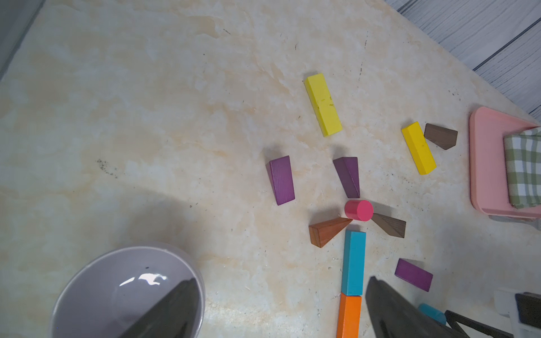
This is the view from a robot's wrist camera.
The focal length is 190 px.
1. Is the teal bar located at 356,238 more than 0.07 m wide?
no
2. Is the orange bar located at 350,302 on the right-hand or left-hand side of the pink tray located at 493,124 in this picture?
left
3. Depth check: is the orange bar located at 350,302 closer to or farther from the camera than the pink tray located at 493,124 is? Answer closer or farther.
closer
